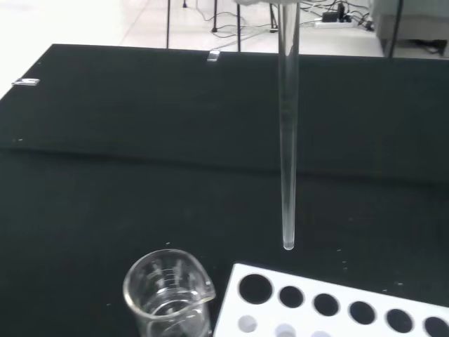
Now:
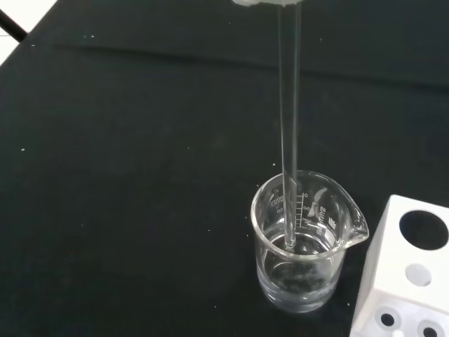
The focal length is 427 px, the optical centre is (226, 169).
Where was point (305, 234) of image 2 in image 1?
[181, 300]
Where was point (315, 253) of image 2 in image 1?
[191, 316]
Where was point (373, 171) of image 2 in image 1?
[245, 244]
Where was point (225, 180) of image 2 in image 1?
[123, 259]
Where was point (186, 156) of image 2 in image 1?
[91, 241]
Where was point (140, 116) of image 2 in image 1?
[53, 208]
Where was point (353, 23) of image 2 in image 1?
[238, 122]
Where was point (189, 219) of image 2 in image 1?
[88, 295]
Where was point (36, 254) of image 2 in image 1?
out of view
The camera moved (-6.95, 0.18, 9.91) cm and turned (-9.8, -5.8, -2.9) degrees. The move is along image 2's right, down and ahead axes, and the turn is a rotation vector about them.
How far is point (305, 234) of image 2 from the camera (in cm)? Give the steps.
Match in image 1: (181, 300)
Lens distortion: small
Without the rotation = (181, 300) rotated by (9.8, 5.8, 2.9) degrees = (221, 222)
Parallax in x = 221 - 305 = -84 px
Pixels from centre = 221 - 226 = -5 px
Depth = (focal length * move right - pixels from centre * move ahead) / parallax = (427 * (-6.95) - (-5) * 9.91) / (-84) = (-2967.65 - (-49.55)) / (-84) = -2918.1 / (-84) = 34.7 cm
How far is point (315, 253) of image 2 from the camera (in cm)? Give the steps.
Match in image 1: (191, 316)
Lens distortion: small
Without the rotation = (191, 316) rotated by (9.8, 5.8, 2.9) degrees = (230, 237)
Parallax in x = 230 - 315 = -85 px
Pixels from centre = 230 - 226 = 4 px
Depth = (focal length * move right - pixels from centre * move ahead) / parallax = (427 * (-6.95) - 4 * 9.91) / (-85) = (-2967.65 - 39.64) / (-85) = -3007.29 / (-85) = 35.4 cm
